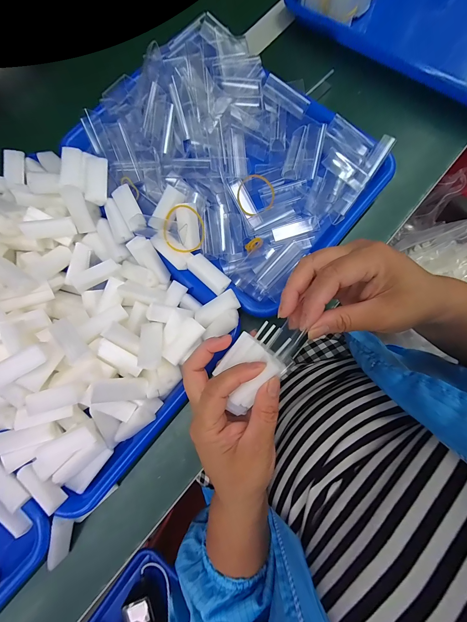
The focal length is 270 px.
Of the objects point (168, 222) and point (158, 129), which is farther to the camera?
point (158, 129)

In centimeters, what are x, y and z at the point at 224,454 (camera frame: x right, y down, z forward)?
(-0.6, 10.5, 19.4)

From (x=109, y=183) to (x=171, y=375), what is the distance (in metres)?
0.211

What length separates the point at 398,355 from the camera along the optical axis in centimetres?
43.4

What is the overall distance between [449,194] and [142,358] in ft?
2.610

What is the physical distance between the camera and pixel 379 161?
0.294 metres

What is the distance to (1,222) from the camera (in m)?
0.264

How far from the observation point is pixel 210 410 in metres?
0.189

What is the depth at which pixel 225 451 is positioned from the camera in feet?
0.637

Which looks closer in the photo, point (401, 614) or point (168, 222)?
point (401, 614)

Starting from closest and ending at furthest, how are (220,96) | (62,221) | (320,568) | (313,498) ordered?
(320,568)
(313,498)
(62,221)
(220,96)

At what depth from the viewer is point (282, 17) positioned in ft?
1.245

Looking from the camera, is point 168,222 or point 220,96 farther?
point 220,96

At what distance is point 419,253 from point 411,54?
439 mm

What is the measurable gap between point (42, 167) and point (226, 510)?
40.1 cm

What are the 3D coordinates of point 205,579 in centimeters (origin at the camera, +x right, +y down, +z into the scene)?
(-2.4, 24.0, 23.4)

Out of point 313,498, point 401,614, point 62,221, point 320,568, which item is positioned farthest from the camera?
point 62,221

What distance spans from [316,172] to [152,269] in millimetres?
214

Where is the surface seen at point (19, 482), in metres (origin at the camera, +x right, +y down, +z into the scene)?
(-0.186, 0.151, 0.234)

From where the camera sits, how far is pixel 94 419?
24.8 centimetres

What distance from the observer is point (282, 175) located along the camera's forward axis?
0.309 metres

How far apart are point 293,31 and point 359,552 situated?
0.601 m

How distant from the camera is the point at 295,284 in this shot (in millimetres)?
203
